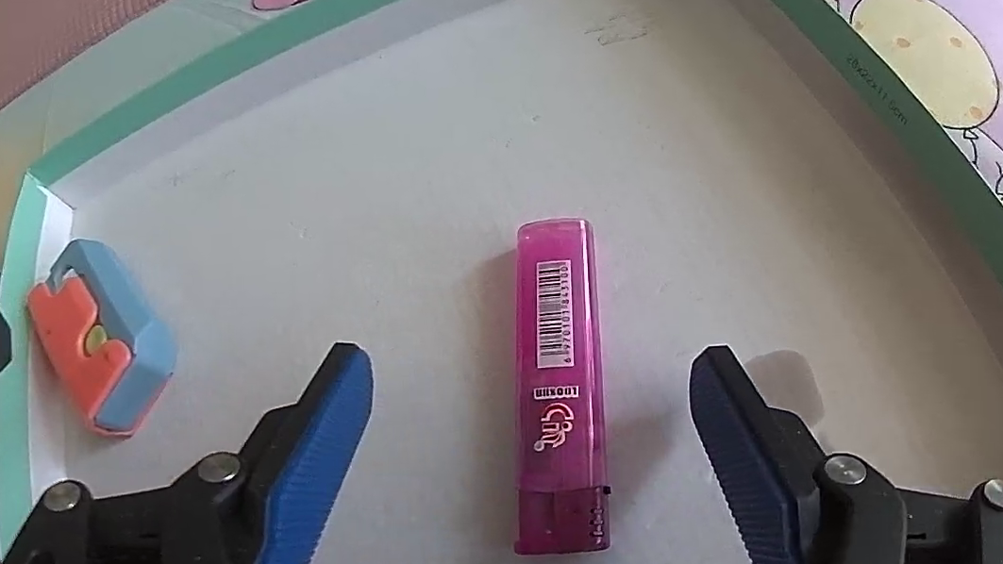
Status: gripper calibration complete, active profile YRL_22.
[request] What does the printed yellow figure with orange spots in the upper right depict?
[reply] A balloon
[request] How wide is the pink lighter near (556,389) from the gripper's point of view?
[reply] 0.019 meters.
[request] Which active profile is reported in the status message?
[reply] The active profile is YRL_22.
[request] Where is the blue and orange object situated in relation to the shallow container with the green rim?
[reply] Inside it, by the left edge
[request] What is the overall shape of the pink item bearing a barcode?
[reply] Long, narrow and rectangular
